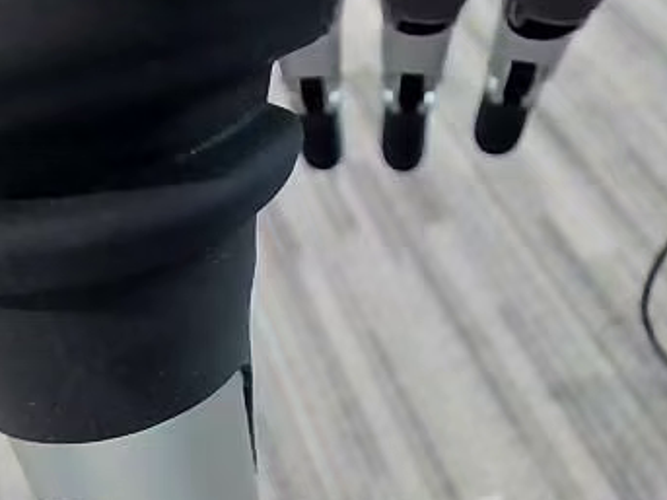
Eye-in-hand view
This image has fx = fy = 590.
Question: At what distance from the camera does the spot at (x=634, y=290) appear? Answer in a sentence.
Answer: Relative to the camera, the spot at (x=634, y=290) sits at a depth of 51 cm.

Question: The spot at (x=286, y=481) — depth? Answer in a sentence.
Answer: Relative to the camera, the spot at (x=286, y=481) sits at a depth of 53 cm.

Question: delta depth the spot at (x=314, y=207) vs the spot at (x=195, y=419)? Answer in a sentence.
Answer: Relative to the spot at (x=195, y=419), the spot at (x=314, y=207) is further back by 58 cm.

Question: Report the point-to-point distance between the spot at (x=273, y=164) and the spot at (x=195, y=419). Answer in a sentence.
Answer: Measured point to point, the spot at (x=273, y=164) and the spot at (x=195, y=419) are 3 cm apart.

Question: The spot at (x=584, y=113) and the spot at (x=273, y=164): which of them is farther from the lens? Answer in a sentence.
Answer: Between the spot at (x=584, y=113) and the spot at (x=273, y=164), the object deeper in the scene is the spot at (x=584, y=113).

